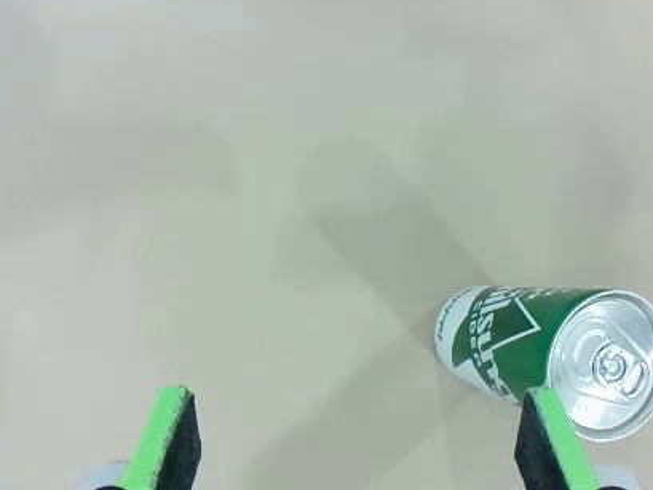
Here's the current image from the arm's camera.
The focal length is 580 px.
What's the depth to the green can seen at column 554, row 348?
18.3 cm
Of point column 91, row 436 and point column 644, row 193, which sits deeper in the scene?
point column 644, row 193
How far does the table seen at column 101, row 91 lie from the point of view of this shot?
29.6 cm
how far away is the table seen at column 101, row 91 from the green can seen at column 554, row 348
25.9 cm
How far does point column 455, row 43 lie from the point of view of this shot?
32.0 cm
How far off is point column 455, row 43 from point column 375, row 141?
7.8 cm
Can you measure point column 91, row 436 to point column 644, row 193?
36.0 cm
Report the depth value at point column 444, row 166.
31.6 cm
